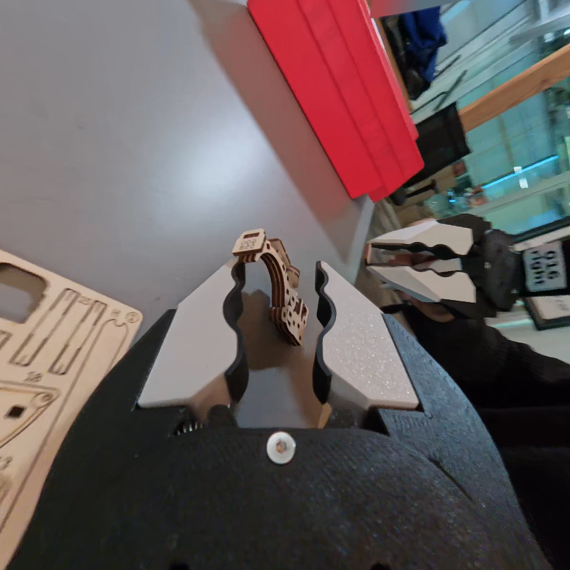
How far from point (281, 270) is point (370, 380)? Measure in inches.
about 3.5 in
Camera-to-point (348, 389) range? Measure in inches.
about 2.6 in
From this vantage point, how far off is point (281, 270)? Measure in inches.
about 5.7 in
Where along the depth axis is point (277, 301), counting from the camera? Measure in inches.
about 6.0 in
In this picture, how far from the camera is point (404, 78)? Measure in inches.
about 49.2 in
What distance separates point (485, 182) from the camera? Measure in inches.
about 189.4 in
